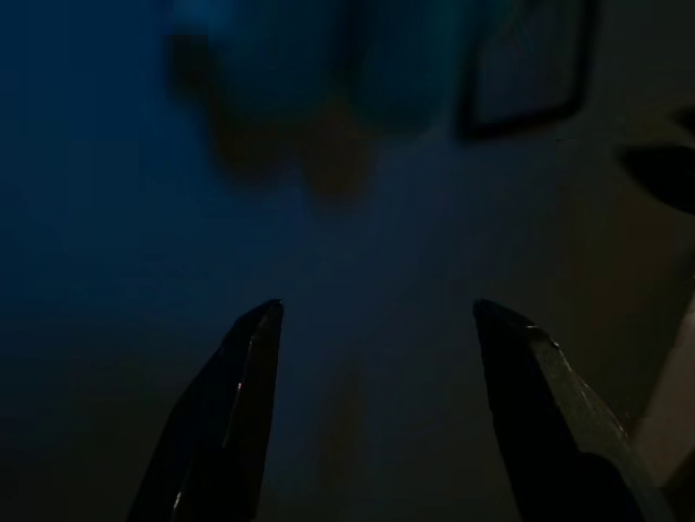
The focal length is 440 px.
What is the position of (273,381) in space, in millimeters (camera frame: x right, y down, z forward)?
(-17, 26, 97)

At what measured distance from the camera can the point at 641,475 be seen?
0.197 feet

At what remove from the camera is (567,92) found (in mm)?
210

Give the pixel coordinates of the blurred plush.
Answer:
(281, 99)

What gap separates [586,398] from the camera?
0.07 meters

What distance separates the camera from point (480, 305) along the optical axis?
0.340 ft

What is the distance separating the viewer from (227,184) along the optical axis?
140 millimetres

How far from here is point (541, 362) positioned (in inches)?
3.05

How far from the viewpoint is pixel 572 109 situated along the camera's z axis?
0.706ft

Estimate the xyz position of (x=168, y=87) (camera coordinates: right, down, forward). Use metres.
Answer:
(-0.050, -0.048, 0.121)

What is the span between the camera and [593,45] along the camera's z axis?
206 millimetres

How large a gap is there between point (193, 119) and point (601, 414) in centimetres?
12.2
